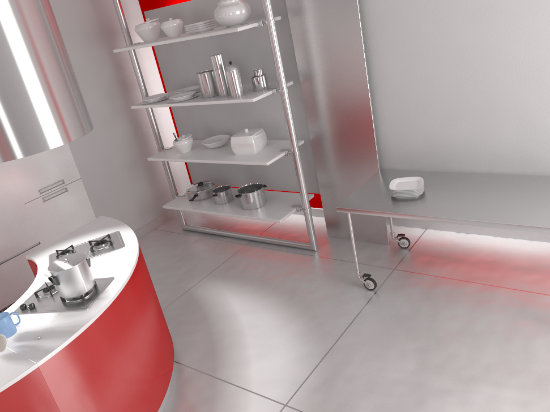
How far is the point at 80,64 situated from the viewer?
4.77 metres

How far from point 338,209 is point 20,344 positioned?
209 centimetres

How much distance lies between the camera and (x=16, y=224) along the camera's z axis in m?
4.42

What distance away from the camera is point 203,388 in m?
3.09

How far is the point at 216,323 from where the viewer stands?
12.1 feet

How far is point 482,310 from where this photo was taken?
323 cm

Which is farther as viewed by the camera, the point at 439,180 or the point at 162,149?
the point at 162,149

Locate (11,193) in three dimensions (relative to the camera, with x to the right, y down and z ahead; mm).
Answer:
(-2285, -106, 4367)

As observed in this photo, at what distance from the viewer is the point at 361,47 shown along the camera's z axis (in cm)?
362

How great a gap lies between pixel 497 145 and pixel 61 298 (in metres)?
2.89

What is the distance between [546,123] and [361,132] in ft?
4.22

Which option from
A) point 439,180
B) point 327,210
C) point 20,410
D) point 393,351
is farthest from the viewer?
point 327,210

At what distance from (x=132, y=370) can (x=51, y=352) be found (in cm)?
56

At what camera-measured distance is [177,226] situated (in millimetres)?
5556

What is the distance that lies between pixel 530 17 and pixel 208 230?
11.1 ft

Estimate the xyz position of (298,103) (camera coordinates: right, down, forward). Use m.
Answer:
(0.20, -0.86, 4.24)

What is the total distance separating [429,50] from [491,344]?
1.95 m

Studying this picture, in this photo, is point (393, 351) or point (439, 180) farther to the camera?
point (439, 180)

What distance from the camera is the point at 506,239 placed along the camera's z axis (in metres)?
3.95

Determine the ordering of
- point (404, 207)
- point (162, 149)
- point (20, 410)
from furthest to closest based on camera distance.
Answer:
point (162, 149) → point (404, 207) → point (20, 410)

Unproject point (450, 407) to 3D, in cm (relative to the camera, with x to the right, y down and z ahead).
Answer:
(90, 104, 259)

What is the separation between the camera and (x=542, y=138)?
10.6ft

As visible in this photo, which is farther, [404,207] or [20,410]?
[404,207]
